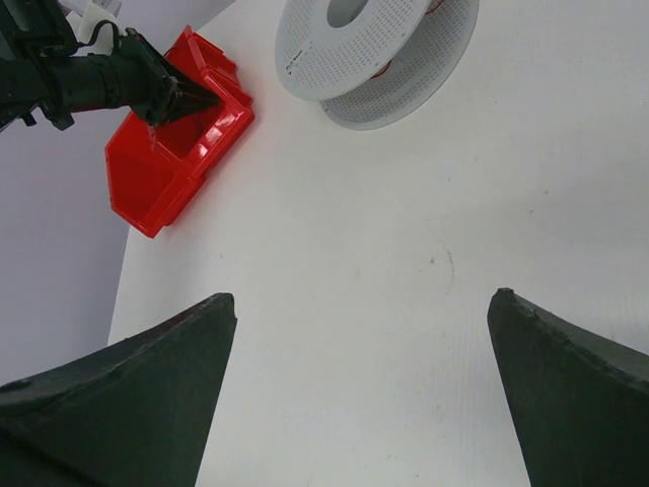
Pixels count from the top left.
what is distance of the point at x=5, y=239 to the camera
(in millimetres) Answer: 728 millimetres
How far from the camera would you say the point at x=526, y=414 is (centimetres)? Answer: 11.1 centimetres
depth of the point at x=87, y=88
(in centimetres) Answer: 48.2 centimetres
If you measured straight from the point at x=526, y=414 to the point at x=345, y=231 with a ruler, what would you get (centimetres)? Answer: 32.3 centimetres
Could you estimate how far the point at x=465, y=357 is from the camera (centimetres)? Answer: 31.2 centimetres
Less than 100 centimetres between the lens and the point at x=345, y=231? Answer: Yep
